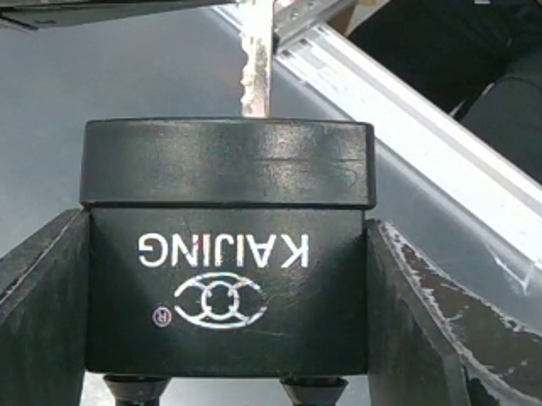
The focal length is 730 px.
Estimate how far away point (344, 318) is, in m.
0.130
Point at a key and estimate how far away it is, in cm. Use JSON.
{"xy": [254, 7], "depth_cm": 15.5}
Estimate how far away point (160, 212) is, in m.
0.133
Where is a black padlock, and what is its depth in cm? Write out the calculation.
Location: (229, 202)
Endpoints: (227, 119), (227, 376)
Apparent span = 376 − 119 = 257 px
True span ≈ 4.6 cm
Distance = focal length × true span ÷ apparent span = 730 × 4.6 ÷ 257 = 13.1 cm
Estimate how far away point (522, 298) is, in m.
0.657
